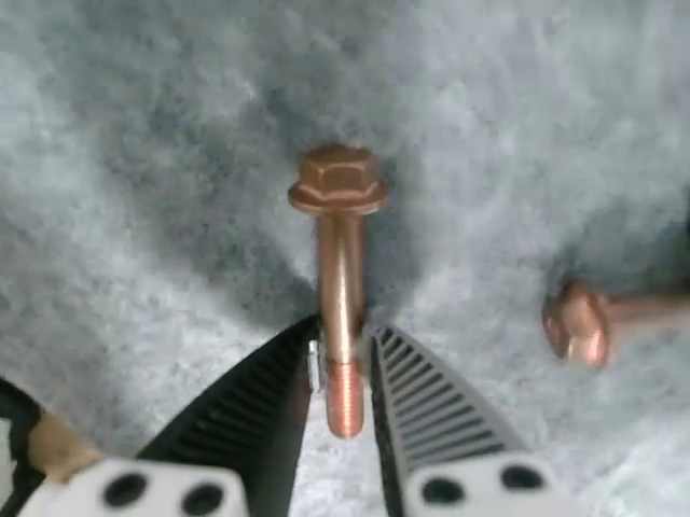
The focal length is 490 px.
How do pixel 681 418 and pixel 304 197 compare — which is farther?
pixel 681 418

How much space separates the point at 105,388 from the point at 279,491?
0.060 metres

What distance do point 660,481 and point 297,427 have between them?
12.1cm

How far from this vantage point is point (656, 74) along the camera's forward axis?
102mm

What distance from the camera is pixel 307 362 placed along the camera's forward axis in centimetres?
11.6

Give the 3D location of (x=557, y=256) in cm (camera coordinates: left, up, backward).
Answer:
(-5.1, 0.1, -11.8)

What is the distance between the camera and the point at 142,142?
0.330 ft

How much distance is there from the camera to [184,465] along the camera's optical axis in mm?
77

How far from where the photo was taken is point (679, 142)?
10.8 cm

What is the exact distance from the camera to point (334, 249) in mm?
106

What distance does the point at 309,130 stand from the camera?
0.102m

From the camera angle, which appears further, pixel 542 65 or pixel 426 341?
pixel 426 341

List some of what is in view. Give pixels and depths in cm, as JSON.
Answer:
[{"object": "copper bolt", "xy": [339, 260], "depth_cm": 10.7}]

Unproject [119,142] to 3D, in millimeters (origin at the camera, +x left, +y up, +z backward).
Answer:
(46, 24, -100)

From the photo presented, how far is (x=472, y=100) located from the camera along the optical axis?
0.101 m

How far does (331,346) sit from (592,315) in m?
0.060

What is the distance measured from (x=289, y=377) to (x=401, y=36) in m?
0.073
